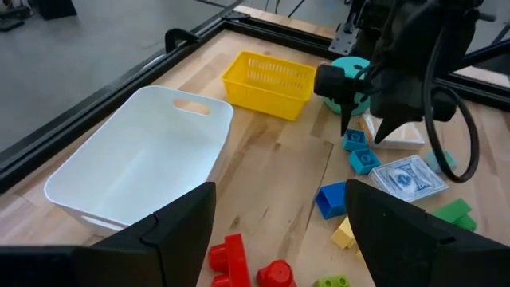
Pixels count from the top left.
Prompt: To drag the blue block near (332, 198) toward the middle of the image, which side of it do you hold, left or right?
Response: left

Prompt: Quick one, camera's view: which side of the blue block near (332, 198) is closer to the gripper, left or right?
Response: left

